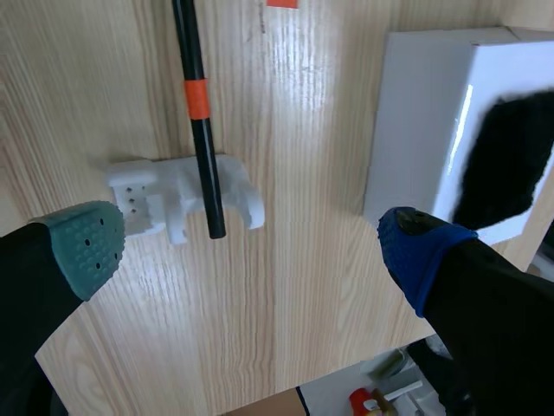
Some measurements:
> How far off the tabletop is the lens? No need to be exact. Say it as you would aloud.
twenty-two centimetres
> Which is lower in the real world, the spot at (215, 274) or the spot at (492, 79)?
the spot at (215, 274)
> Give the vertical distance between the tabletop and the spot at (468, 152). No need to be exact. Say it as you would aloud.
eight centimetres
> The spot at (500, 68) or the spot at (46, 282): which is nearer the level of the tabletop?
the spot at (500, 68)
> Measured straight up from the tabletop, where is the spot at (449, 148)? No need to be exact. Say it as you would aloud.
eight centimetres
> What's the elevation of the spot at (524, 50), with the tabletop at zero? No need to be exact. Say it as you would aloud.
eight centimetres
